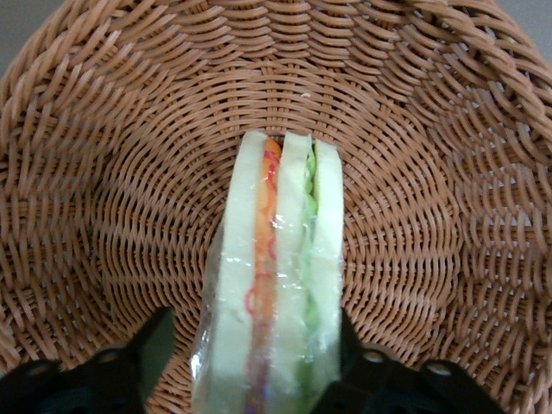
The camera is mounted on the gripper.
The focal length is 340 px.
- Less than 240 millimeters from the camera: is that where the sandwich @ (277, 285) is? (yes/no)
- yes
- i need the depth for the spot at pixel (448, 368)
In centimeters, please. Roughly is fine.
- 10 centimeters
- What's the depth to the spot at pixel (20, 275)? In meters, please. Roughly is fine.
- 0.17 meters
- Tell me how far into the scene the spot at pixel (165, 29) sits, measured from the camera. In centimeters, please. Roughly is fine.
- 15 centimeters
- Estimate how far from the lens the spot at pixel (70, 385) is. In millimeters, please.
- 104 millimeters
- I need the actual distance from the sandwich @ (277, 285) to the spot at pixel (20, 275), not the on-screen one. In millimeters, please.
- 144 millimeters
